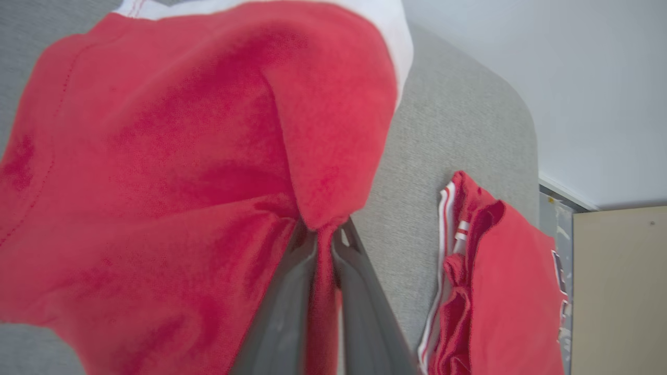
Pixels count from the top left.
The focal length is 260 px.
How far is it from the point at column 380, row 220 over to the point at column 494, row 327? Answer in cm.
11.6 cm.

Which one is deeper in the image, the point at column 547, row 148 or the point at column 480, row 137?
The point at column 547, row 148.

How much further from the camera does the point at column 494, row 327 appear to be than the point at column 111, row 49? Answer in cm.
5.7 cm.

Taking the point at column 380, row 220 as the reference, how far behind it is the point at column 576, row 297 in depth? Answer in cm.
59.3 cm.

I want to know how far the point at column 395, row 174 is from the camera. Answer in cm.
21.5 cm.

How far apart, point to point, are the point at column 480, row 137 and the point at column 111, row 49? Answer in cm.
31.1 cm.

